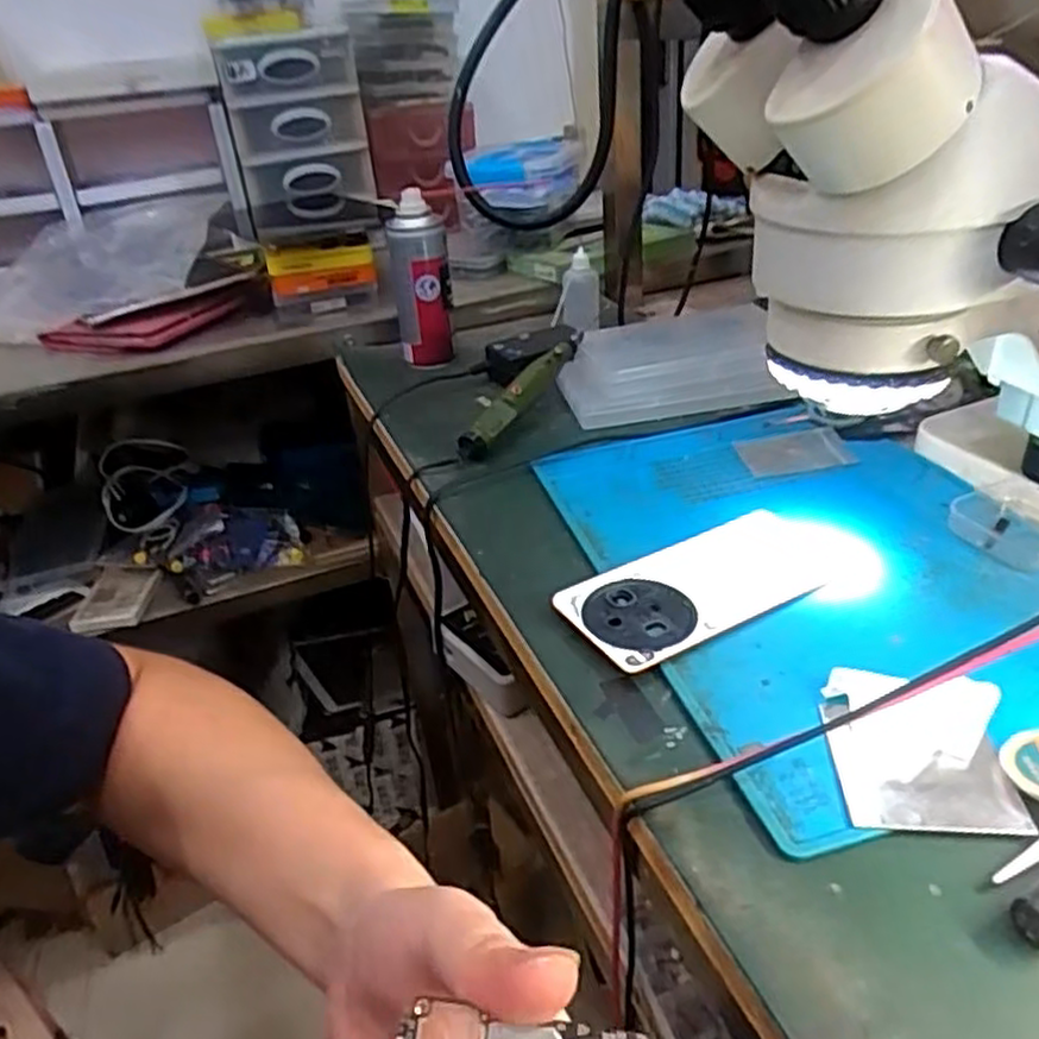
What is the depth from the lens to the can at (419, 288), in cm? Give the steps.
Edges: (409, 187), (432, 366)
True size across the line of sight ≈ 16.4 cm
Size in pixels = √((432 - 409)² + (366 - 187)²) = 180 px
Focal length ≈ 830 px
Depth = focal length × true size / size in pixels = 830 × 16.4 / 180 = 75.6 cm
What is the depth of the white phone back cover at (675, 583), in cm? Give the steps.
Edges: (586, 639), (821, 543)
True size across the line of sight ≈ 14.0 cm
Size in pixels = √((821 - 586)² + (639 - 543)²) = 254 px
Depth = focal length × true size / size in pixels = 830 × 14.0 / 254 = 45.7 cm
